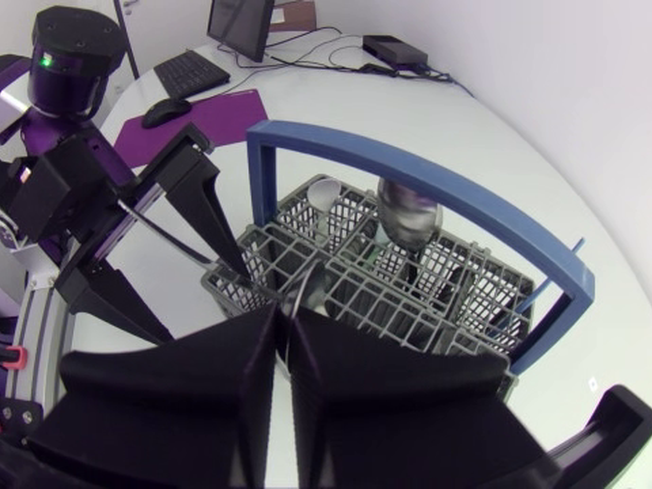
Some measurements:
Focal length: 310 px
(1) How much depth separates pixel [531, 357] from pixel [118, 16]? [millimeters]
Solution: approximately 1397 millimeters
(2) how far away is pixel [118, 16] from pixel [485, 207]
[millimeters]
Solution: approximately 2857 millimeters
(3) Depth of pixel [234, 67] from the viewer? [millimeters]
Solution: approximately 823 millimeters
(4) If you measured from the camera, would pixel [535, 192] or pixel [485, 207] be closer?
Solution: pixel [485, 207]
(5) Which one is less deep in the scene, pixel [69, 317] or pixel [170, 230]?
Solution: pixel [69, 317]
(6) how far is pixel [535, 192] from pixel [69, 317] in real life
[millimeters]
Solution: approximately 747 millimeters
